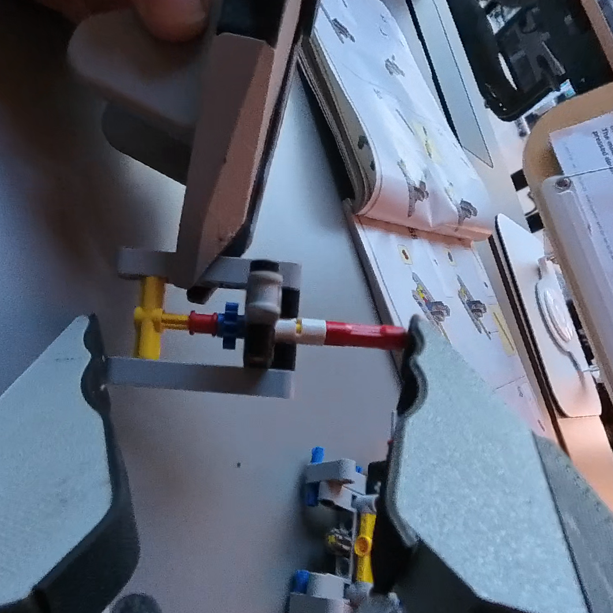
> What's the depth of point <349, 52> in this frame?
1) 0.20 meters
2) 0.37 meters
2)
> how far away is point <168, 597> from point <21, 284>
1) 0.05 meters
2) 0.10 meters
2)
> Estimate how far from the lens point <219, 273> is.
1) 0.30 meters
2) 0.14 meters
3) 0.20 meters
2)
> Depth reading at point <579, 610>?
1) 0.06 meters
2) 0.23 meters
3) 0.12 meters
1)
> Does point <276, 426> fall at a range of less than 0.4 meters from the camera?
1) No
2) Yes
2)
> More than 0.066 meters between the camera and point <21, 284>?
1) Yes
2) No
1)
